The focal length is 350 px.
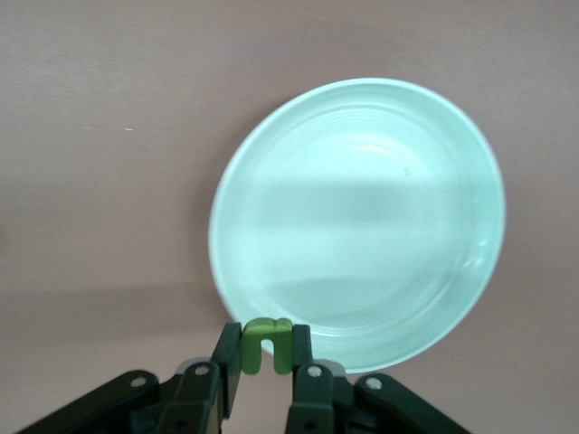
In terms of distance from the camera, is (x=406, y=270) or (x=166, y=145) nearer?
(x=166, y=145)

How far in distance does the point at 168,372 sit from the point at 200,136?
0.559ft

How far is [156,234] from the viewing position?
23.1 centimetres

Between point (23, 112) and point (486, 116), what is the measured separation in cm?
30.0

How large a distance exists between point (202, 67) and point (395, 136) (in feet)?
0.431

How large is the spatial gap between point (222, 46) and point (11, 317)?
222mm

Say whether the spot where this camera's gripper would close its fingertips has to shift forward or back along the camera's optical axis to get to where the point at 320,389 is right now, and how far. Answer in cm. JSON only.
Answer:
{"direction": "back", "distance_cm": 5.6}

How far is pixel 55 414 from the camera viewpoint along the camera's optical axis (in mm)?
96

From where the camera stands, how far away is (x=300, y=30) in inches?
8.52

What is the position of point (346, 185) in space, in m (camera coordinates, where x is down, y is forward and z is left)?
(-0.022, 0.239, -0.038)

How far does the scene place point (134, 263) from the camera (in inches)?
9.17

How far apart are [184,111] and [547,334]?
34.3 centimetres

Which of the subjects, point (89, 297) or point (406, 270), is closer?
point (89, 297)

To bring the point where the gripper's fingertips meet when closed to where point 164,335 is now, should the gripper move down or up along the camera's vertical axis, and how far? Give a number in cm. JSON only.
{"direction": "down", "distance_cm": 2.4}

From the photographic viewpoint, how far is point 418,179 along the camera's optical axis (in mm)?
246

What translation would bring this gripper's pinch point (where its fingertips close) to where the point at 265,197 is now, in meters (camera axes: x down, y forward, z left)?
(-0.073, 0.065, 0.006)

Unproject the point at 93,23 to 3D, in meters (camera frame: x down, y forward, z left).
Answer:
(-0.112, 0.199, 0.114)

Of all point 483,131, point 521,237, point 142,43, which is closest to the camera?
point 142,43

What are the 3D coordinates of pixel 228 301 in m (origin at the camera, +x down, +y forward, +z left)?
(0.052, 0.220, 0.040)

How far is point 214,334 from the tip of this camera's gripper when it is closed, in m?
0.103

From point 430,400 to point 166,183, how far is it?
0.276 metres

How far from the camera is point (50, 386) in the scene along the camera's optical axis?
243 millimetres

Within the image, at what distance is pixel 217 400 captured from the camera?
0.351 feet

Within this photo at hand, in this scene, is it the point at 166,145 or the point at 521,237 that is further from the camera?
the point at 521,237

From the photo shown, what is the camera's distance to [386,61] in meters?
0.229

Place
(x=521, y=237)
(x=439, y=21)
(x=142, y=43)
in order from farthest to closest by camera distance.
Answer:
1. (x=521, y=237)
2. (x=439, y=21)
3. (x=142, y=43)

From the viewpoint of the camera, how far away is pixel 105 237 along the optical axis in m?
0.226
